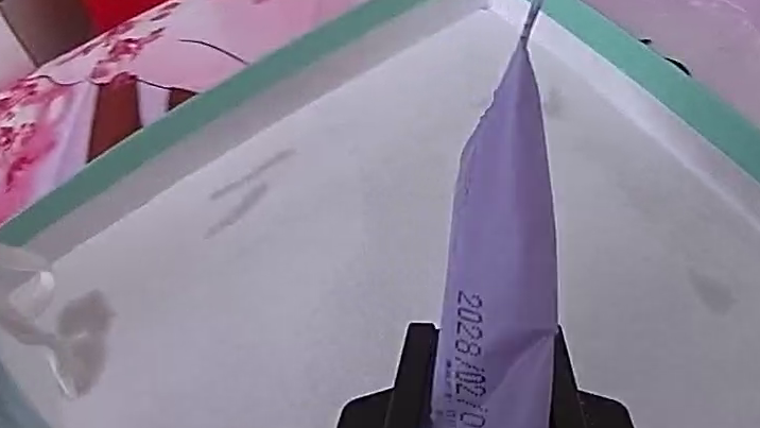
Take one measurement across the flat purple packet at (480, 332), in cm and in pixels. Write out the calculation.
True size ≈ 1.6 cm
Opposite edges: (438, 330), (556, 337)
Size in pixels = sqrt((556 - 438)^2 + (337 - 330)^2) = 118 px
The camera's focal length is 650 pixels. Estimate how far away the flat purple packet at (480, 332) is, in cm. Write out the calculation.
Distance = focal length * true size / size in pixels = 650 * 1.6 / 118 = 8.8 cm
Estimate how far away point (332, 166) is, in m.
0.239
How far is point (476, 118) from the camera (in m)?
0.242
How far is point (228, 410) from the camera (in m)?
0.184
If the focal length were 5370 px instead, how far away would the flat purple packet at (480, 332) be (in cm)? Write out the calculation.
Distance = focal length * true size / size in pixels = 5370 * 1.6 / 118 = 72.8 cm
